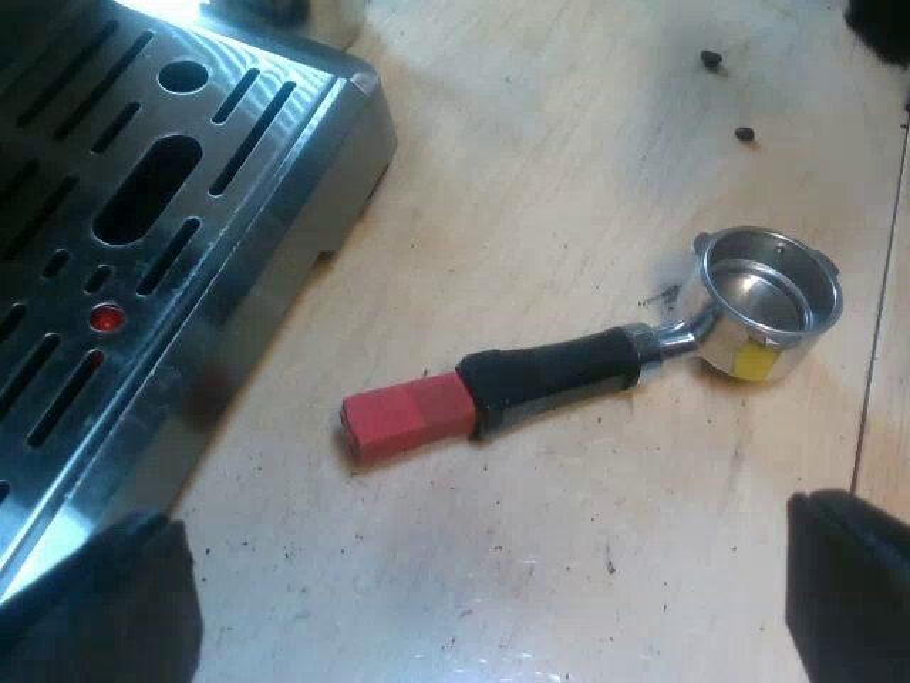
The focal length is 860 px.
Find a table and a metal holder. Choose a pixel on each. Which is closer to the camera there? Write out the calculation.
Table: pixel (569, 171), depth ≈ 42.4 cm
Metal holder: pixel (569, 377), depth ≈ 33.2 cm
Compare the depths: 33.2 < 42.4
Closer to the camera: metal holder
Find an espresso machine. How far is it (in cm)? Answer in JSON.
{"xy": [157, 242], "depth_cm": 30.4}
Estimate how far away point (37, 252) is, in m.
0.30
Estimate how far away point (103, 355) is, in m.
0.28
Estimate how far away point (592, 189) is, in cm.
41.9
